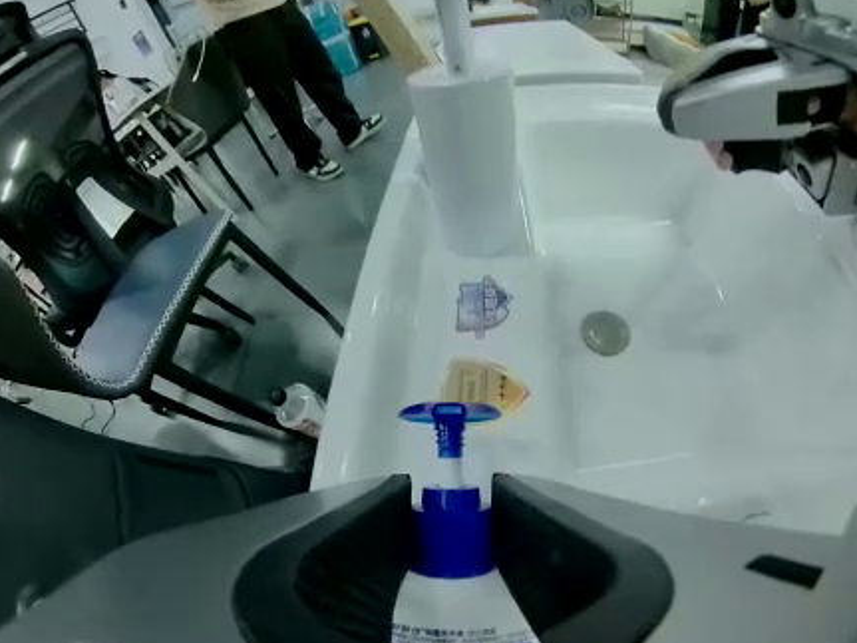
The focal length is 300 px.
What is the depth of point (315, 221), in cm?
118.1
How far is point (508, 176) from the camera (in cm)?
16.3
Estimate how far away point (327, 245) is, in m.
1.08
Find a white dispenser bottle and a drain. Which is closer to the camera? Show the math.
White dispenser bottle: pixel (472, 160), depth ≈ 14.7 cm
Drain: pixel (605, 335), depth ≈ 32.8 cm
Depths: 14.7 < 32.8
Closer: white dispenser bottle
